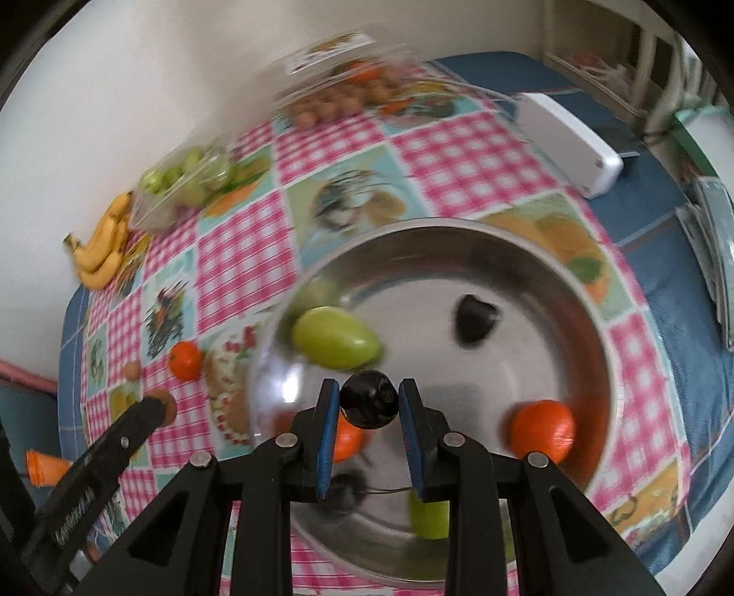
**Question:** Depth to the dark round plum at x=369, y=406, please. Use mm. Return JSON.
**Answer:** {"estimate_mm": 113}

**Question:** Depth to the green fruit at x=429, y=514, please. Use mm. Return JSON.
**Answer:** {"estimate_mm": 123}

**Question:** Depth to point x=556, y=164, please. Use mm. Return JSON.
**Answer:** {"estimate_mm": 194}

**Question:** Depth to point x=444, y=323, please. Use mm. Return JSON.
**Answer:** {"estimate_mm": 187}

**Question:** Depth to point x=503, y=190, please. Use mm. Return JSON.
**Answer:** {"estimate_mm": 204}

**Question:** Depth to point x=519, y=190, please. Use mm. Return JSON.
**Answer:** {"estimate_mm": 200}

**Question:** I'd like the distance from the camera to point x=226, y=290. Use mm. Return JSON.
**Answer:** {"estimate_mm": 254}

